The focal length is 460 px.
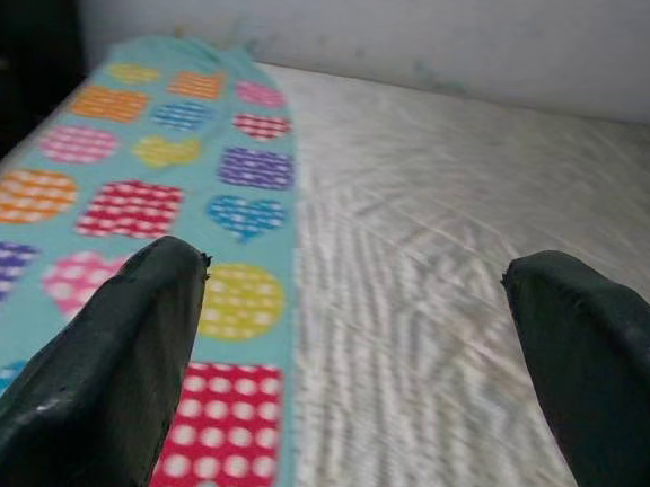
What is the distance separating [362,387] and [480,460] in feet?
0.45

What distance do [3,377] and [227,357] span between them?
0.22 metres

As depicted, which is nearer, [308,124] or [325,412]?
[325,412]

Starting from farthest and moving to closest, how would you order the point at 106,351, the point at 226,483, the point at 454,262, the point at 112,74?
the point at 112,74 → the point at 454,262 → the point at 226,483 → the point at 106,351

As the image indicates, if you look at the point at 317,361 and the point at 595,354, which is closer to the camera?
the point at 595,354

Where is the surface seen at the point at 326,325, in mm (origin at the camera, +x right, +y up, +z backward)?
(2, -102, -576)

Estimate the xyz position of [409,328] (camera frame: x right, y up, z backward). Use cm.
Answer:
(10.9, -11.0, -59.6)

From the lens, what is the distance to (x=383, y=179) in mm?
886

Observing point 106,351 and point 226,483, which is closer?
point 106,351

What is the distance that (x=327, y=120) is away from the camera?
1.05 meters

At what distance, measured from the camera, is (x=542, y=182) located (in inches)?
39.64

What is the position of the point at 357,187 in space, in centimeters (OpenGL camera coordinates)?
(5.9, 10.2, -84.6)

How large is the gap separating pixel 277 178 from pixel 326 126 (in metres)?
0.27

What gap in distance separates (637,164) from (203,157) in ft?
3.56

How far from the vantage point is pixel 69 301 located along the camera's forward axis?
1.751ft

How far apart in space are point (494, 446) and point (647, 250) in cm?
59.8

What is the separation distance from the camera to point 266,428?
1.492 feet

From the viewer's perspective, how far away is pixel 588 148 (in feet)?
3.99

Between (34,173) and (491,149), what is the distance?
0.94 m

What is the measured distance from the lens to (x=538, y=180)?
100.8cm

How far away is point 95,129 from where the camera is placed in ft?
2.73

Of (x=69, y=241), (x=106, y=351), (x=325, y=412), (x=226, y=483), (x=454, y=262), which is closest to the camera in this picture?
(x=106, y=351)

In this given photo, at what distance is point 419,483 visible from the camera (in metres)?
0.44
